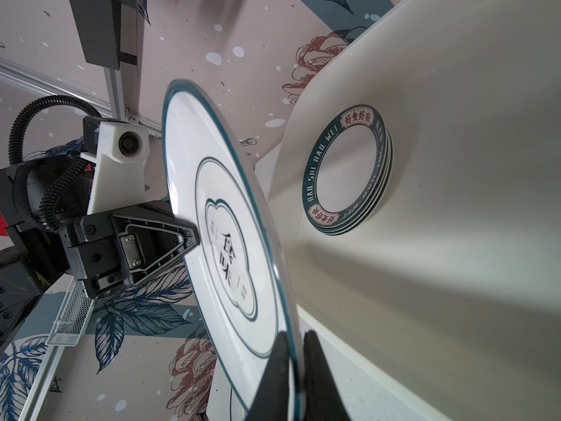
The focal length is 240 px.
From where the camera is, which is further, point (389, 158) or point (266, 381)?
point (389, 158)

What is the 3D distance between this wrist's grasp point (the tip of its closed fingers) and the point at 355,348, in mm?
118

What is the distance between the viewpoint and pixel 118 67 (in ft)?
1.114

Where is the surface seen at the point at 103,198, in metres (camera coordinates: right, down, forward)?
(-0.159, -0.011, 0.225)

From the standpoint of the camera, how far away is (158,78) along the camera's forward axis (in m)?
0.582

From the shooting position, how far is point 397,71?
304mm

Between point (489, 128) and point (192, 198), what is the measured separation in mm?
275

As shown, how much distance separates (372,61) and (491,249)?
26.0cm

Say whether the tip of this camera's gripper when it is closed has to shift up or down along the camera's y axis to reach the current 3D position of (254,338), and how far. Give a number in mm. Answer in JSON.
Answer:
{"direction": "down", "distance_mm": 20}

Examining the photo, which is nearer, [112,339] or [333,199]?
[333,199]

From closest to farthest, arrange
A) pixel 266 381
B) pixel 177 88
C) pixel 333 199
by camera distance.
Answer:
pixel 266 381 < pixel 177 88 < pixel 333 199

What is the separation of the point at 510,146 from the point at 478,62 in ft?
0.339

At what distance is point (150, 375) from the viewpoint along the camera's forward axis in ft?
2.207

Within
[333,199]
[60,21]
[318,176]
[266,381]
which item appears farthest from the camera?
[60,21]

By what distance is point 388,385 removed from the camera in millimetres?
153

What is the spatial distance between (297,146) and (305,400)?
1.339 ft

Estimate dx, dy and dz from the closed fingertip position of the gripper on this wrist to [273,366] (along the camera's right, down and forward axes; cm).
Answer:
(-0.8, -0.3, -2.0)

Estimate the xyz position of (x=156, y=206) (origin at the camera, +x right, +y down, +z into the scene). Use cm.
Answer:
(-11.8, -0.4, 23.6)

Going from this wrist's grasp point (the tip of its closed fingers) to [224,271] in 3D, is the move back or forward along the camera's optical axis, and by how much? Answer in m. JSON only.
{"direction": "forward", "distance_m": 0.076}

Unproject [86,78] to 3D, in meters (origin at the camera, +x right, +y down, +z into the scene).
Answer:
(-0.480, -0.308, 0.616)

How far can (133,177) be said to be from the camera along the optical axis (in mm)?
243

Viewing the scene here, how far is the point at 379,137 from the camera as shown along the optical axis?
0.294m

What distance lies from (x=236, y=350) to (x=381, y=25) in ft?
1.133

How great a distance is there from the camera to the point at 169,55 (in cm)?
51.7

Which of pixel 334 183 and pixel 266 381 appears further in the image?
pixel 334 183

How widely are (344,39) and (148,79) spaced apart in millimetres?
474

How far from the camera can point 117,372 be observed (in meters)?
0.642
